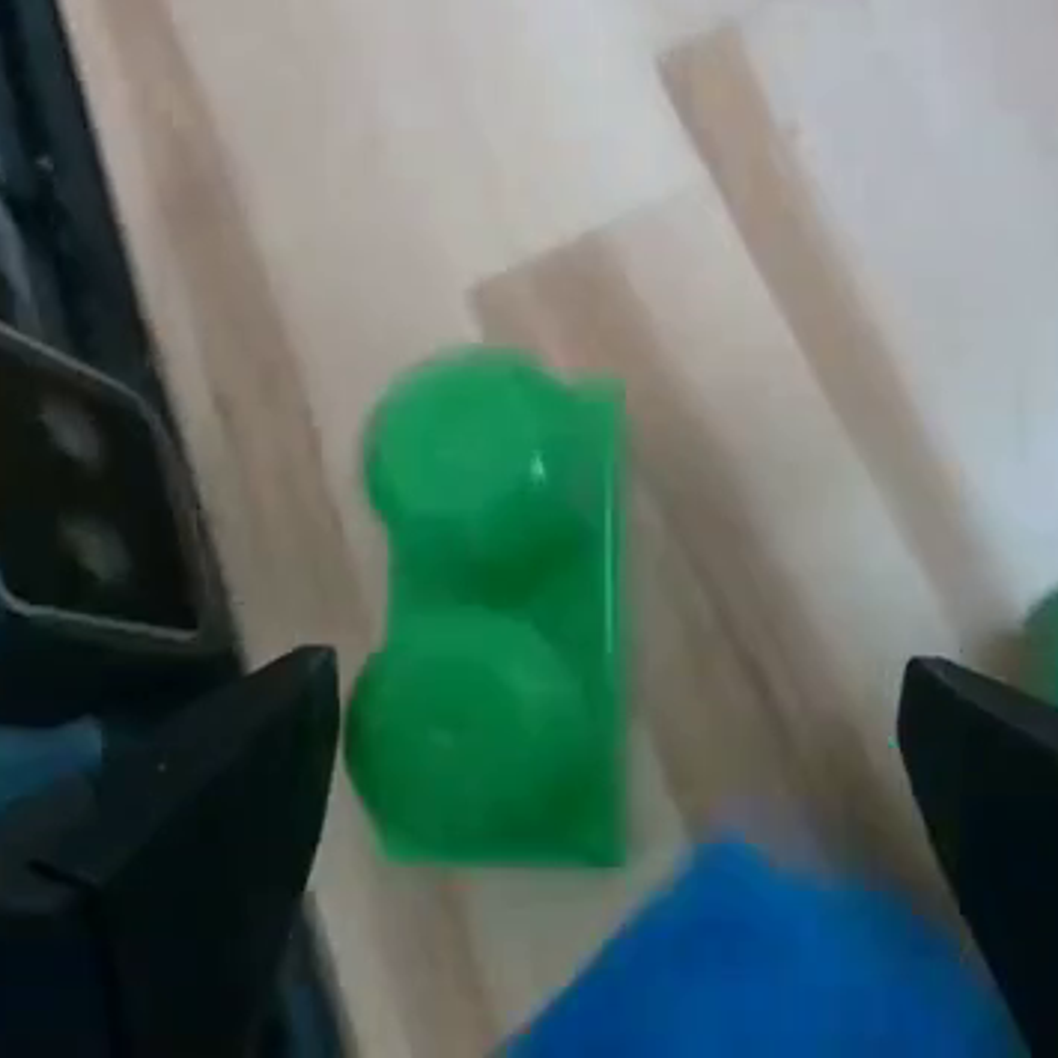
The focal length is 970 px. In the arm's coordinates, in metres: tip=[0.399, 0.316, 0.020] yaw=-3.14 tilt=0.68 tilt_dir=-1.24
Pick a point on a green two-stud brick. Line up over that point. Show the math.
Green two-stud brick: at (484, 657)
Where the gripper would land: (655, 710)
Error right in the image: about -0.015 m
Error up in the image: about 0.003 m
Image right, in the arm's axes = (cos(yaw), sin(yaw)) = (cos(-3.14), sin(-3.14)) = (-1.000, -0.002)
Image up, in the arm's axes = (-sin(yaw), cos(yaw)) = (0.002, -1.000)
Move = error right * image right + error up * image up = -0.015 * (-1.000, -0.002) + 0.003 * (0.002, -1.000) = (0.015, -0.003) m
Target = tip + move = (0.399, 0.316) + (0.015, -0.003) = (0.414, 0.313) m
Length of the move = sqrt(0.015^2 + (-0.003)^2) = 0.015 m
Lined up before moving (within 0.02 m)? 0.015 < 0.02, so yes
